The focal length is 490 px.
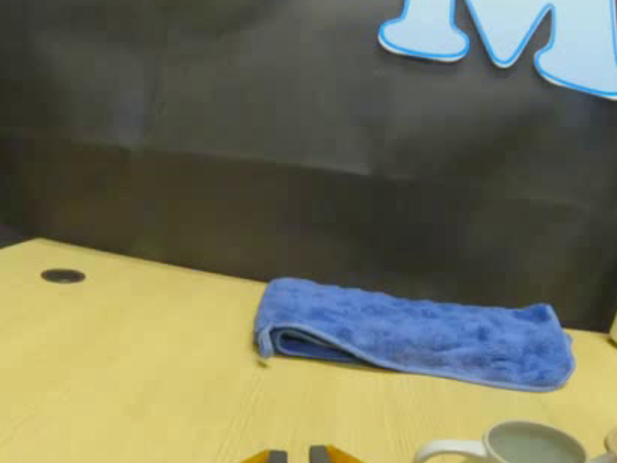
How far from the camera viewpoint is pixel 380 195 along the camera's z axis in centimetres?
65.7

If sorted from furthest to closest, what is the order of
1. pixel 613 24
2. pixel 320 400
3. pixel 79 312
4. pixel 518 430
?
pixel 613 24 → pixel 79 312 → pixel 320 400 → pixel 518 430

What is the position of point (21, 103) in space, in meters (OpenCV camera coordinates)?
(-0.444, -0.231, 0.625)

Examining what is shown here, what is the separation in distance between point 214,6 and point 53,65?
0.266m

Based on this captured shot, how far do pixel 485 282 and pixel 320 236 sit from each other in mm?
256

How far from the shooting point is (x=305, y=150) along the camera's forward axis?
65.4cm

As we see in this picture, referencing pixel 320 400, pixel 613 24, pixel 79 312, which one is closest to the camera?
pixel 320 400

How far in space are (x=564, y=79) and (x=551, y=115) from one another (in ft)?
0.230

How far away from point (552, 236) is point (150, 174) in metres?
0.606

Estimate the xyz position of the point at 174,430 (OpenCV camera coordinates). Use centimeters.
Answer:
(-8.9, 15.2, 28.6)

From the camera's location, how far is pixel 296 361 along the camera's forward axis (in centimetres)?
44.7

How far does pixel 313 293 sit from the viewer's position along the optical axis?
57.1 centimetres

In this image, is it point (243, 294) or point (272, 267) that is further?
point (272, 267)

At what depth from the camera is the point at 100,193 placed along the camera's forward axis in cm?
68.4

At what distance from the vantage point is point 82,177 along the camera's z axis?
2.212 feet

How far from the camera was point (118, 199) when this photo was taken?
27.00 inches

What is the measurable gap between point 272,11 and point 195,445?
2.084 feet

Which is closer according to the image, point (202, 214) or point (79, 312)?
point (79, 312)

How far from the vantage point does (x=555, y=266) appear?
65.4 centimetres

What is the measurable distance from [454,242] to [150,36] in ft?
1.839

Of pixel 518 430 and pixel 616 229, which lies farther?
pixel 616 229

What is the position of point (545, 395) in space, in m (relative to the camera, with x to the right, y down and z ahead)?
(0.247, 0.191, 0.424)

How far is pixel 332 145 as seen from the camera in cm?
65.2
